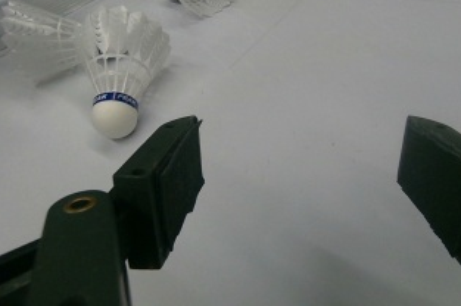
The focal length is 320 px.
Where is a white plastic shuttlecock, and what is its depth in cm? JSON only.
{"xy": [41, 37], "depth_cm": 23.5}
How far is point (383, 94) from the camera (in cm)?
19.4
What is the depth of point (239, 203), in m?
0.154
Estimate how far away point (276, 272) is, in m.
0.129
